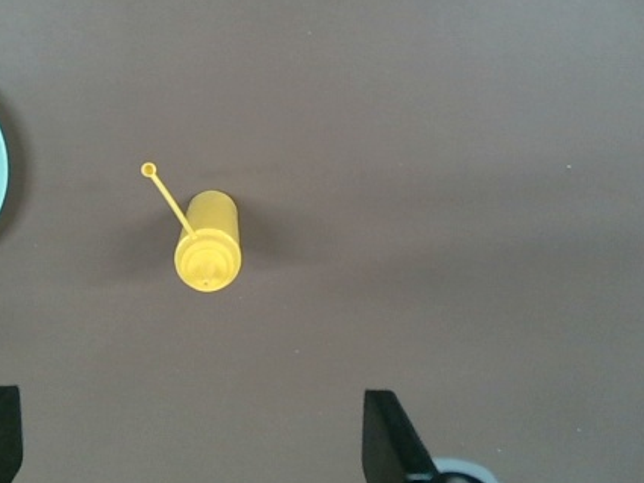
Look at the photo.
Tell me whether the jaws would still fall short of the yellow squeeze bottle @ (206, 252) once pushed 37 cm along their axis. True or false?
false
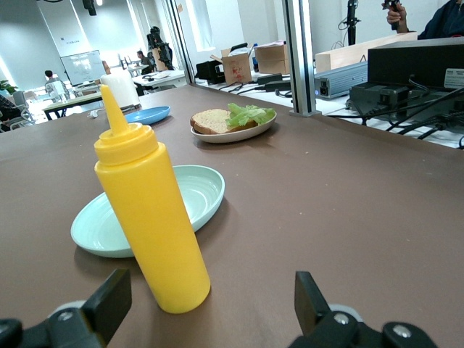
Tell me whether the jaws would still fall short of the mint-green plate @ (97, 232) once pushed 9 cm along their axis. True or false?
true
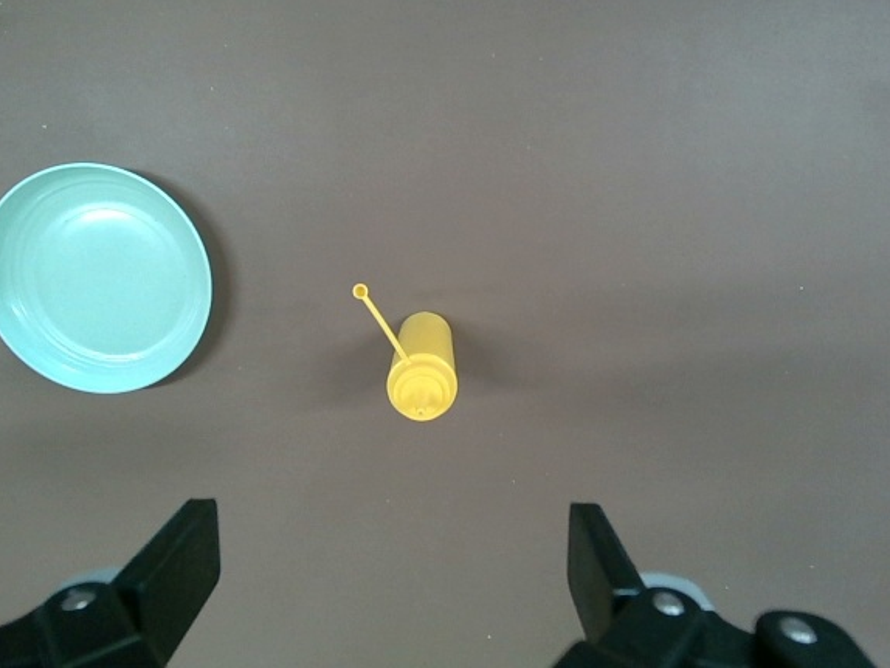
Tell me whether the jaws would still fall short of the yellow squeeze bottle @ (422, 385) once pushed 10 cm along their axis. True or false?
true
